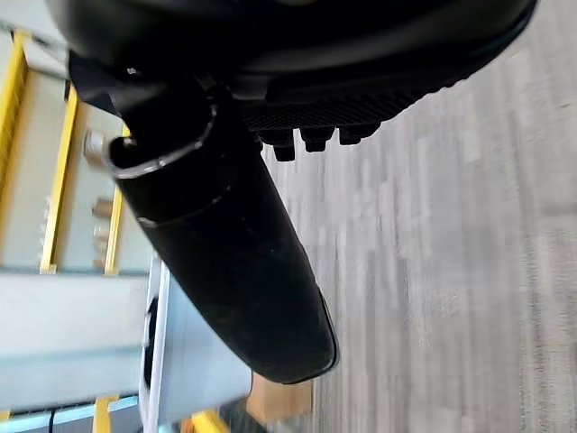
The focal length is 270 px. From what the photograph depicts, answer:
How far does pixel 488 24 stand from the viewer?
0.131 feet

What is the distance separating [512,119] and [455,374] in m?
0.57

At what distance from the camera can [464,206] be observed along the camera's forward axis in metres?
0.64

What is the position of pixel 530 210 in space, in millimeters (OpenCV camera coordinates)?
(475, -28, 526)

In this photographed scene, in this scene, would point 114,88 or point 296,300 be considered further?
point 296,300

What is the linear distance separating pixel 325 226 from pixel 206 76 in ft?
3.40

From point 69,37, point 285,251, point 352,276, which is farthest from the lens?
point 352,276

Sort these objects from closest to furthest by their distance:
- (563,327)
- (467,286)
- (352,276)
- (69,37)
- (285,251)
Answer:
(69,37), (285,251), (563,327), (467,286), (352,276)

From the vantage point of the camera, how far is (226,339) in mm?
75

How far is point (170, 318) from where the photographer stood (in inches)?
31.04

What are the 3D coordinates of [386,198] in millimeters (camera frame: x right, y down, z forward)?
(308, -81, 840)

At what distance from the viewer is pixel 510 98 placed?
57.7 centimetres

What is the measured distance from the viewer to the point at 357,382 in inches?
33.25

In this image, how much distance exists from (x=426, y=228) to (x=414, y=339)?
0.959 feet

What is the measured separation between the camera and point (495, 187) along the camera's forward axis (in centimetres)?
58.4

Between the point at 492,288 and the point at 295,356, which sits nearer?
the point at 295,356

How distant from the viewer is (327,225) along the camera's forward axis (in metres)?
1.06

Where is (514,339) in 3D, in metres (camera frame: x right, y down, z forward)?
(0.441, 0.223, 0.522)

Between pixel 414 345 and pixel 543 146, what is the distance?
0.53 metres

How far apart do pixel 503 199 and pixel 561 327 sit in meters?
0.25

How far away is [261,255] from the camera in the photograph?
6.1 cm

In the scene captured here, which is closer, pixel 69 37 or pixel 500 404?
pixel 69 37
